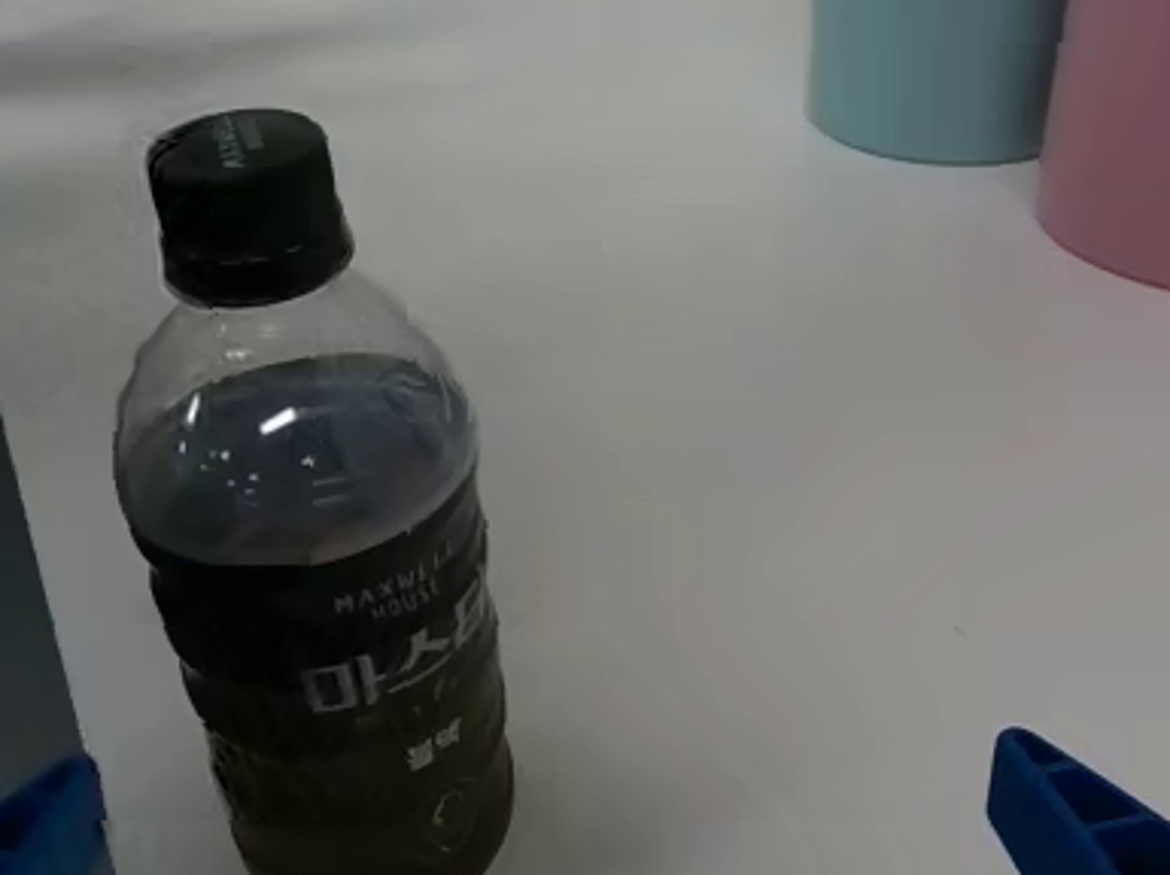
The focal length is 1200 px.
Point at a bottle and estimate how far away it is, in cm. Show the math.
Position in the image: (326, 584)
Edge pixels: (149, 572), (475, 464)
Size in pixels = √((475 − 149)² + (572 − 464)²) = 343 px
Actual size ≈ 6.4 cm
Distance from the camera = focal length × actual size ÷ size in pixels = 1200 × 6.4 ÷ 343 = 22.4 cm
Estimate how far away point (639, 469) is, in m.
0.416
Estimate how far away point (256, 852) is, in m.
0.269
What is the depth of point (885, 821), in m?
0.296
